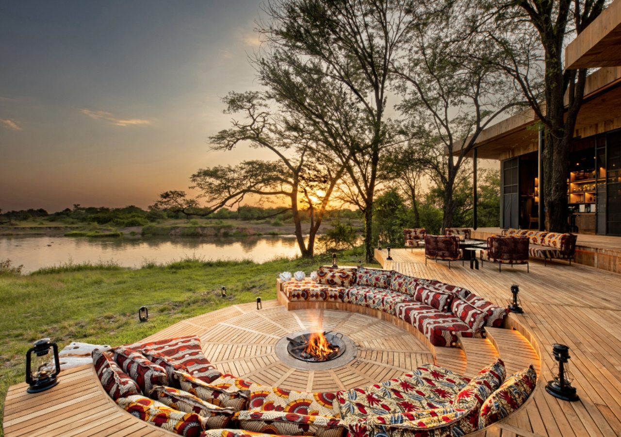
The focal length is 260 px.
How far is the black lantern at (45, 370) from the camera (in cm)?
187.3
